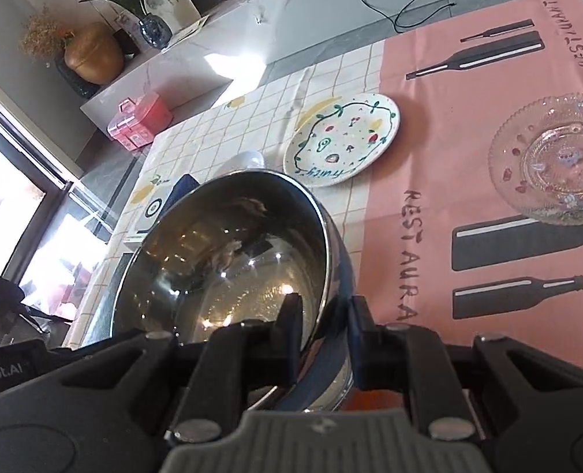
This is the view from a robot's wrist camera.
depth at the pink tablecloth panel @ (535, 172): 0.312m
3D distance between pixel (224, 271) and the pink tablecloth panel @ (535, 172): 0.264m
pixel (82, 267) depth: 2.223m
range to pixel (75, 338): 0.551m
